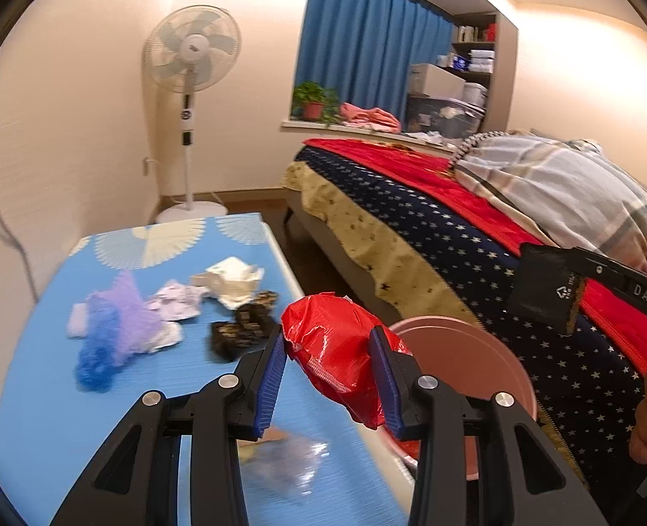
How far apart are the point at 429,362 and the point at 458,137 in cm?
226.7

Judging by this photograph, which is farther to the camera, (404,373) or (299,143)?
(299,143)

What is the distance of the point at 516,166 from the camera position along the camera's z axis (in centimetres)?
43.4

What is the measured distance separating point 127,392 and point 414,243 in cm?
50.1

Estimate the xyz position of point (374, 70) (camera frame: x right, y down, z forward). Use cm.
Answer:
(44.0, -172.1, 187.6)

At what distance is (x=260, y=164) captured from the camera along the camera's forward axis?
1.480 metres

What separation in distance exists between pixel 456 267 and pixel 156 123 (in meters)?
1.521

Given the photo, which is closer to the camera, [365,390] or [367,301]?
[365,390]

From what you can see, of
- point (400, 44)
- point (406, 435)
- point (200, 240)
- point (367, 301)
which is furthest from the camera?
point (400, 44)

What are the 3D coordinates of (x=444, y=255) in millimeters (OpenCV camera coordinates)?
(204, -13, 415)

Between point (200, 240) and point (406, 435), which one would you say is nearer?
point (406, 435)

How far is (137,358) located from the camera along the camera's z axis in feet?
0.784

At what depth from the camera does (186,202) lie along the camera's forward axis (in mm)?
1296

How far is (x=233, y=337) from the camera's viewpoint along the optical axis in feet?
0.882

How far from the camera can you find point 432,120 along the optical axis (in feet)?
6.518

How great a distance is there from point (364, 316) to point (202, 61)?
1.248 m

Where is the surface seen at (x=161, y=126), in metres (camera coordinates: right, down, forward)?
(-0.889, -0.741, 1.106)

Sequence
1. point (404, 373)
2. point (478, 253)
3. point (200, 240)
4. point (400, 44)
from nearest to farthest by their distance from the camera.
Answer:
point (404, 373)
point (478, 253)
point (200, 240)
point (400, 44)

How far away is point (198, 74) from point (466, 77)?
251.0 centimetres

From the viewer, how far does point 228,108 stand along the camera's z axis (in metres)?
1.209

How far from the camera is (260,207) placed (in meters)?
1.506

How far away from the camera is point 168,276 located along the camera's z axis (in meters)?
0.374

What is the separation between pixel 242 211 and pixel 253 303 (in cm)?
124.5
